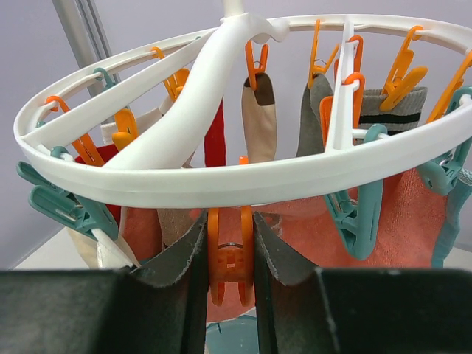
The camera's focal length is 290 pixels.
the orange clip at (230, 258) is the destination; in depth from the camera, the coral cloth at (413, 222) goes closer
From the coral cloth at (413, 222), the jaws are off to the left as seen in the photo.
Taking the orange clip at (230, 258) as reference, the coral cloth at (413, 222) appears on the right side in the photo.
